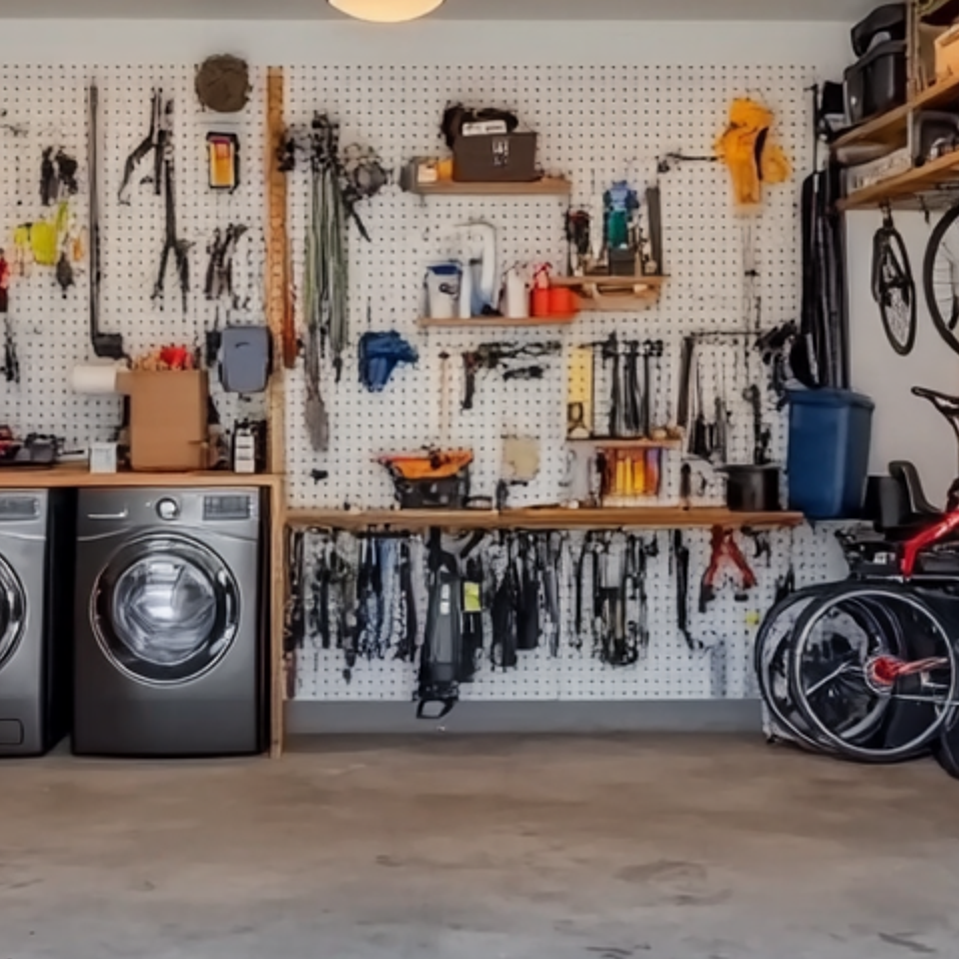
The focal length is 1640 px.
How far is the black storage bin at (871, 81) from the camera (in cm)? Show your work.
Opposite edges: (903, 40), (849, 125)
True span ≈ 38.9 cm
Span in pixels = √((903 - 849)² + (125 - 40)²) = 101 px
Distance = focal length × true span / span in pixels = 1640 × 38.9 / 101 = 631.6 cm
